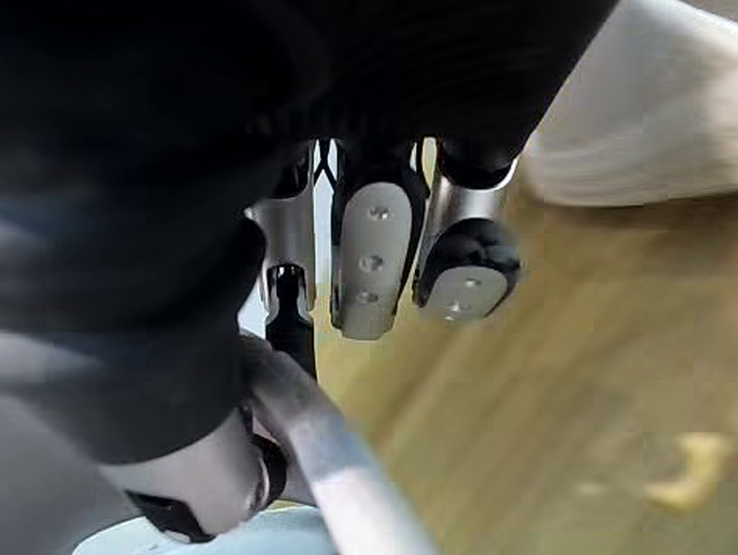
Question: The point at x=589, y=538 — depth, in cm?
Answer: 11.7 cm

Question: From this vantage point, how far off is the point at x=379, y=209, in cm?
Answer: 10.2 cm

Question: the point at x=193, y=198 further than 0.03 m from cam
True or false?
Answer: True

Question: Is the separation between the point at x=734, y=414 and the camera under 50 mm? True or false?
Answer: False

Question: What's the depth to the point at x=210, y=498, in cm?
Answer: 7.6 cm

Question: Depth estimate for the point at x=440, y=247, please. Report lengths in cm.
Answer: 11.2 cm

